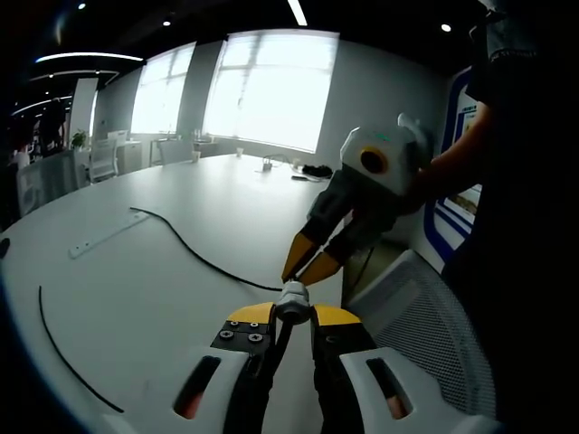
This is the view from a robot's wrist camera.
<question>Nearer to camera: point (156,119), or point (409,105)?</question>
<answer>Point (409,105).</answer>
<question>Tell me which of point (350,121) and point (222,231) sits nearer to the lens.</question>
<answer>Point (222,231).</answer>
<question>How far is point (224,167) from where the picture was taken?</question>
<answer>4.1 feet.</answer>
